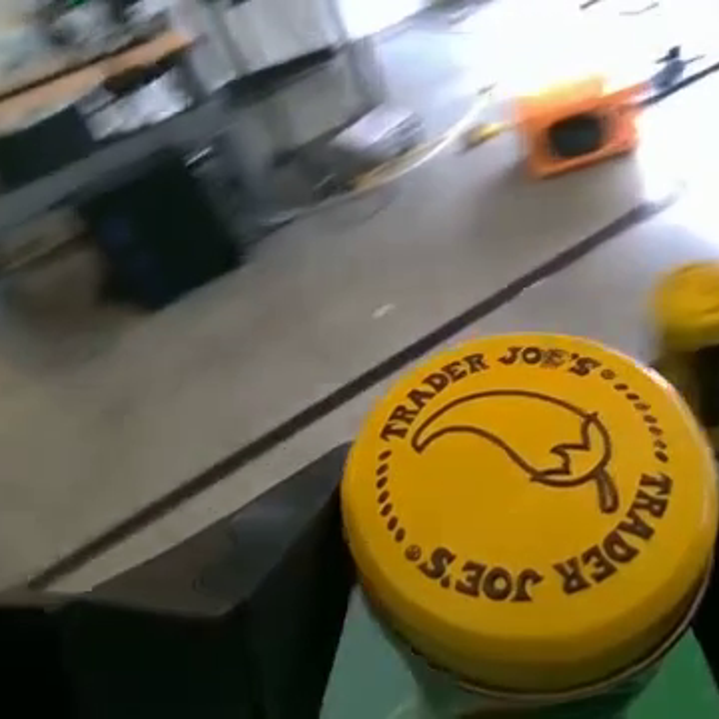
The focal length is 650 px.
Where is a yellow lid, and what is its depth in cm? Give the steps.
Pixel: (528, 498)
Endpoints: (346, 526), (718, 526)
Span in pixels = 718 - 346 = 372 px
Physical span ~ 4.4 cm
Distance from the camera = focal length * physical span / span in pixels = 650 * 4.4 / 372 = 7.7 cm
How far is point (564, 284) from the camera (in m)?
1.904
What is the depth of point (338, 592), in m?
0.090
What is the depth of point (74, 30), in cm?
253.8
